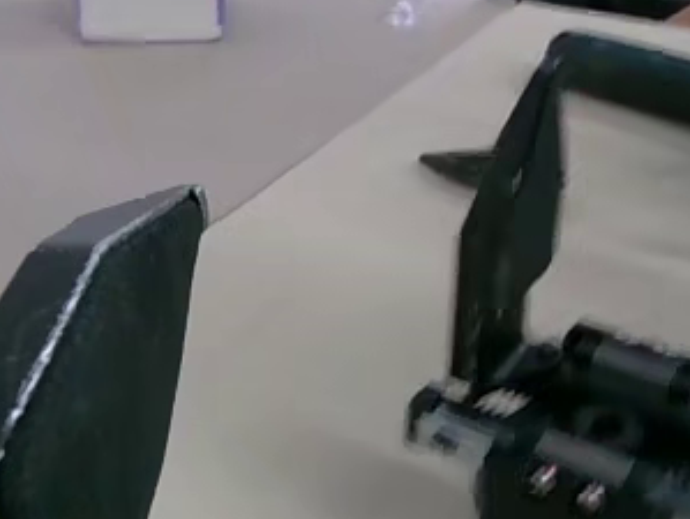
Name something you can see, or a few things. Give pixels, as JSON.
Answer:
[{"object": "electric screwdriver", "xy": [670, 84]}]

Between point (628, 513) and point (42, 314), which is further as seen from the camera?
point (628, 513)

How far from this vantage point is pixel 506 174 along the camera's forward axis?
0.178m

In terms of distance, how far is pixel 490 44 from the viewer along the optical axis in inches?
25.46

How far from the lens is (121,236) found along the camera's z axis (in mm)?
81

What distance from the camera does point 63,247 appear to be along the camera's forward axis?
0.257ft

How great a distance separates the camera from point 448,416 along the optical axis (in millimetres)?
204

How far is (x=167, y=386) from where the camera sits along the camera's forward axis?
9.0cm

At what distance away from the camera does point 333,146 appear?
0.485 meters

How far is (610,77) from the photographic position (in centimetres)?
54.4

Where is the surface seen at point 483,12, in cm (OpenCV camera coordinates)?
(11.2, -20.0, 72.1)

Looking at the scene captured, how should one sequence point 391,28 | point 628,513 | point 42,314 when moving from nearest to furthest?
point 42,314
point 628,513
point 391,28

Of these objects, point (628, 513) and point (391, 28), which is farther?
point (391, 28)

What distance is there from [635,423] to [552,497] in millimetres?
31

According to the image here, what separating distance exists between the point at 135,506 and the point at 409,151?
1.349 ft

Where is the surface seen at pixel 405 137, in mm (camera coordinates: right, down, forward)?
(33, -67, 498)

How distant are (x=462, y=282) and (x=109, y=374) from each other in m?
0.124

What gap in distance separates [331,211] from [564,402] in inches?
8.90
